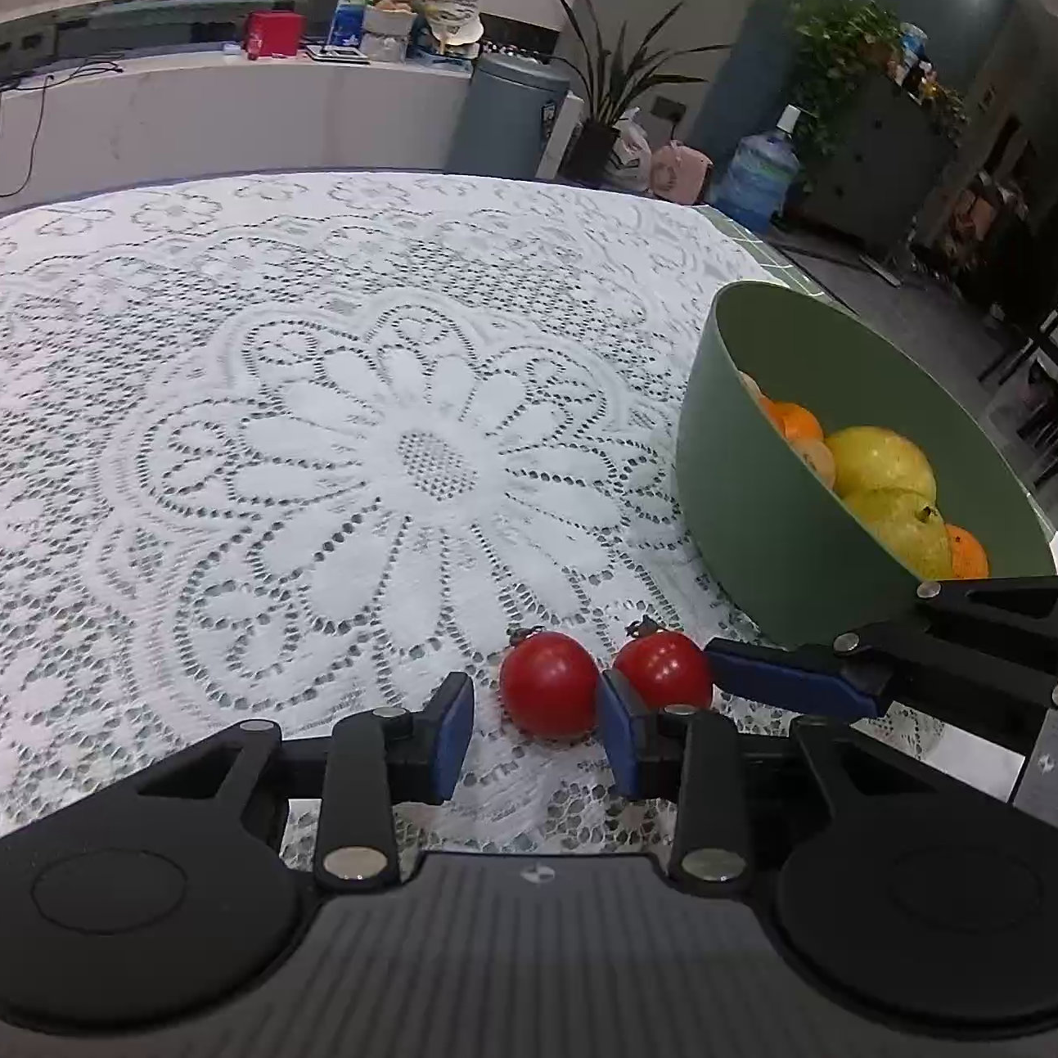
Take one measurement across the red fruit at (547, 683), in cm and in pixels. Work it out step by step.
Actual span ≈ 2.9 cm
Endpoints: (545, 736), (550, 632)
Span in the image = √((550 - 545)² + (736 - 632)²) = 104 px
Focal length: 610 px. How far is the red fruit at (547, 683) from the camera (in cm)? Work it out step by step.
Depth = focal length × actual span / span in the image = 610 × 2.9 / 104 = 17.0 cm
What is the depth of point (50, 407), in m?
0.186
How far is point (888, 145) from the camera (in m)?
2.170
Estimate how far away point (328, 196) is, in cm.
36.0
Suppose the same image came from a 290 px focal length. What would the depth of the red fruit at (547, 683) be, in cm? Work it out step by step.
Depth = focal length × actual span / span in the image = 290 × 2.9 / 104 = 8.1 cm
